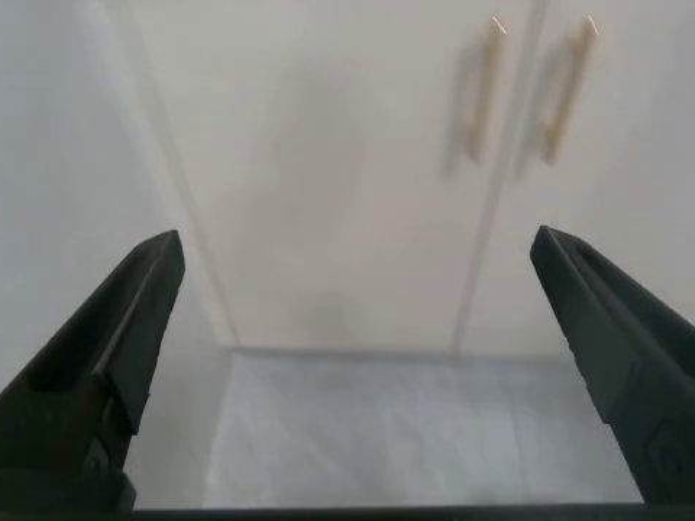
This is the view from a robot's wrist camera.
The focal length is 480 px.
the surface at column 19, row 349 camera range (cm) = 39.8
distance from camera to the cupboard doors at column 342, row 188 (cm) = 60.7
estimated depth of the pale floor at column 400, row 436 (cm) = 89.6
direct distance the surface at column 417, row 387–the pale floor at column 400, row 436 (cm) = 10.7
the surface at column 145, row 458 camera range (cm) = 61.7
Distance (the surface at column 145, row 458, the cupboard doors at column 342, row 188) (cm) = 44.4
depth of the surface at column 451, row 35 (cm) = 46.1
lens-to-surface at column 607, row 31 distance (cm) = 45.4
